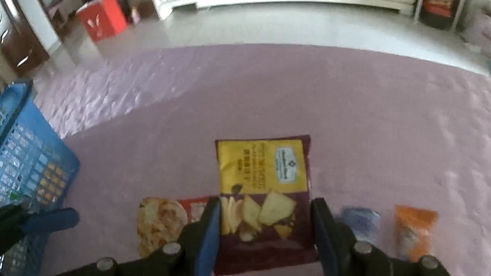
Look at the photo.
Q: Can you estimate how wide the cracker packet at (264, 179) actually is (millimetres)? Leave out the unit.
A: 41
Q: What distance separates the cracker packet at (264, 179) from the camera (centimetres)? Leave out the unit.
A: 11.1
